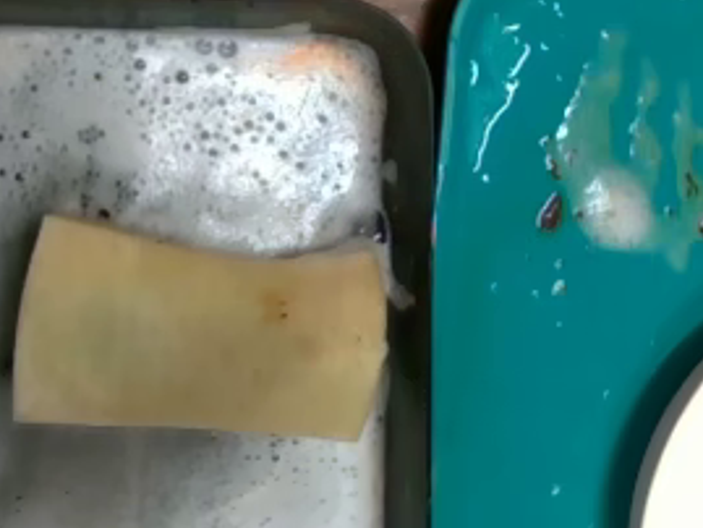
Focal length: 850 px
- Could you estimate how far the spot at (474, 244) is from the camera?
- 0.278 m
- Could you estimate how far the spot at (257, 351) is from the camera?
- 0.233 m
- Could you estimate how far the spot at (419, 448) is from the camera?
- 0.255 m
